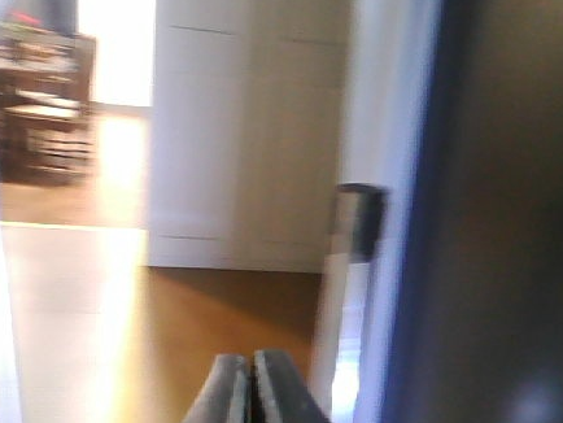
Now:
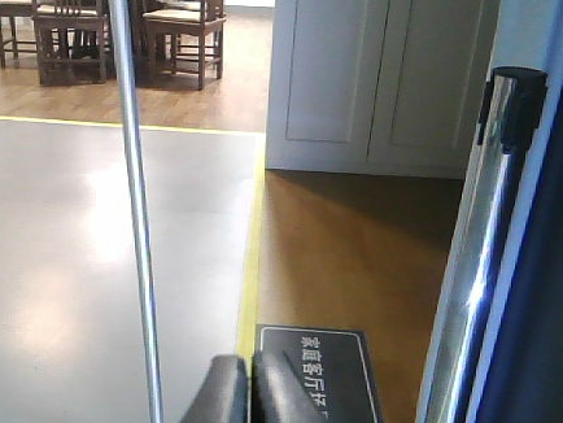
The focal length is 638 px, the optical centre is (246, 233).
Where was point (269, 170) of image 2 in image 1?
[145, 267]
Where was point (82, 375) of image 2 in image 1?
out of view
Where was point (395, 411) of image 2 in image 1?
out of view
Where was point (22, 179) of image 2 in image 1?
out of view
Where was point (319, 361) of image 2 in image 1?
out of view
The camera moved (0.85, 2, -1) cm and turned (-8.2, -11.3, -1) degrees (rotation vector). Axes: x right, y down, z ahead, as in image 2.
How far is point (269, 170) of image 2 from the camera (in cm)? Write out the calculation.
In image 1: (145, 267)
Lens distortion: small
With the camera's turn undone = (145, 267) rotated by (8.2, 11.3, 1) degrees = (272, 175)
Disparity in y = 175 - 170 = 5 px, too small to triangulate
Depth by eye ≈ 281.6 cm
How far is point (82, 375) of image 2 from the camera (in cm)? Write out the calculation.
In image 1: out of view, so can't triangulate
Depth by eye ≈ 157.6 cm
